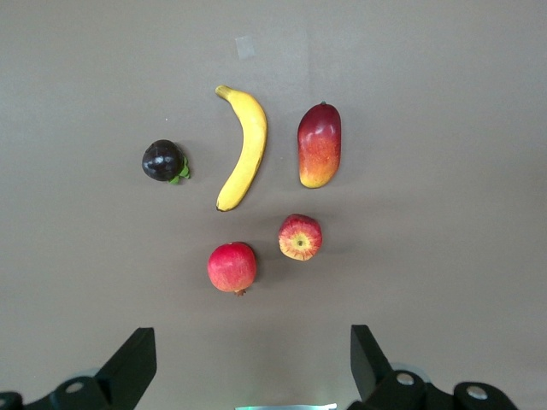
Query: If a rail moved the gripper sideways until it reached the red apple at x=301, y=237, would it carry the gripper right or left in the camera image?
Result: right
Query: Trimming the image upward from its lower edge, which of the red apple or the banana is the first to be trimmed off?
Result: the red apple
